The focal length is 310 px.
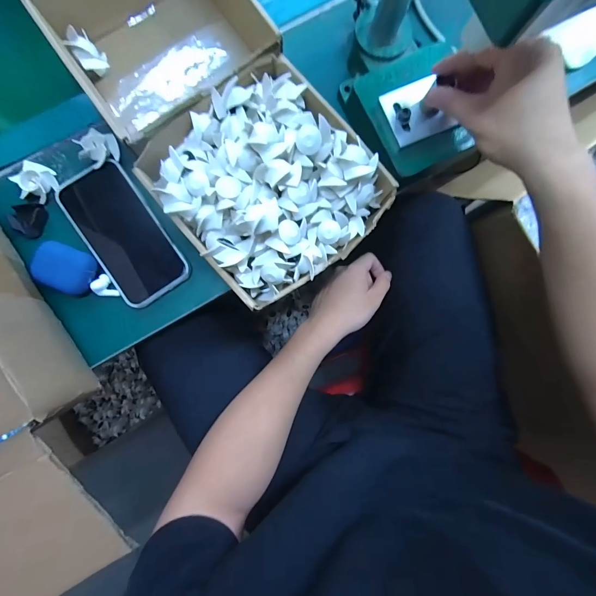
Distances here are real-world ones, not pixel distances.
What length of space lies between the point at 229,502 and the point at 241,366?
0.189 metres

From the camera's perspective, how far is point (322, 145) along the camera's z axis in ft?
0.965

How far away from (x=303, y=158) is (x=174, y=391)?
0.338 meters

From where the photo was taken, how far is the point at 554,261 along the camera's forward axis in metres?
0.300

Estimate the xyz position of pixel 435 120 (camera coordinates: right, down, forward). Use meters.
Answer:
(0.153, -0.197, 0.341)

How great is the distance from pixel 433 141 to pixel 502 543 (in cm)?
38.0

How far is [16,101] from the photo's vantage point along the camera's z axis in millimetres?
433

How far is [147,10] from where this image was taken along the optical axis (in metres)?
0.397

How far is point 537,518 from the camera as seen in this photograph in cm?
23.7

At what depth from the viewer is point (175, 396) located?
0.421m

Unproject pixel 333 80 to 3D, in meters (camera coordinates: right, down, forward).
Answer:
(0.052, -0.317, 0.449)

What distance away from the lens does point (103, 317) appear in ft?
1.191

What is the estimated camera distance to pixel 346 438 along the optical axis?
0.432 m

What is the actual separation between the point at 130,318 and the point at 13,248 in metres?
0.148

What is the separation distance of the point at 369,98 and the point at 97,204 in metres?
0.334

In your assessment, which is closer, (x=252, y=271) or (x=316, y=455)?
(x=252, y=271)

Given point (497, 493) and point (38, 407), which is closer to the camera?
point (38, 407)

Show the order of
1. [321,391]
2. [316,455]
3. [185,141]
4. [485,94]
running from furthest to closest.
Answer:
[321,391], [316,455], [185,141], [485,94]

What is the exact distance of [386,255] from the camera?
44.5 centimetres

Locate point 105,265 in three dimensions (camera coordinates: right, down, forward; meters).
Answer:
(-0.221, -0.037, 0.354)

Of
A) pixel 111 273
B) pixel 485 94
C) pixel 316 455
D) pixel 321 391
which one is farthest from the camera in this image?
pixel 321 391

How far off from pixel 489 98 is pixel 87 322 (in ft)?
1.537

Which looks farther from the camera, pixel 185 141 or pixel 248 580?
pixel 185 141
